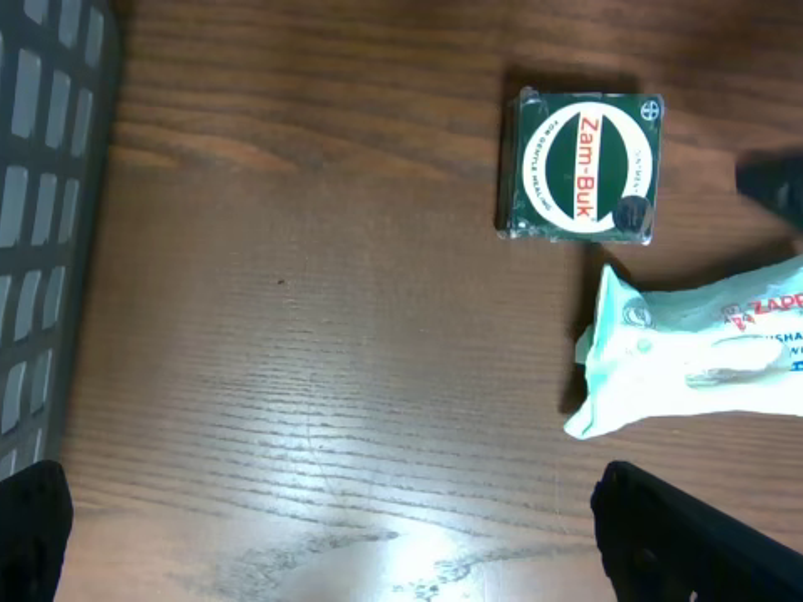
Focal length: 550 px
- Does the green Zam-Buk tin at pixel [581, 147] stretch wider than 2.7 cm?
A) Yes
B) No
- A
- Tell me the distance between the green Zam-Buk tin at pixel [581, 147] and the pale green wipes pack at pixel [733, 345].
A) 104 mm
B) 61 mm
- A
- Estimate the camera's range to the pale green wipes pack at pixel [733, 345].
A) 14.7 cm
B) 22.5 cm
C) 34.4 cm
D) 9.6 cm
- B
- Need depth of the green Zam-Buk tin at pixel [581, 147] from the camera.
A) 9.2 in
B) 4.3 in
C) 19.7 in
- A
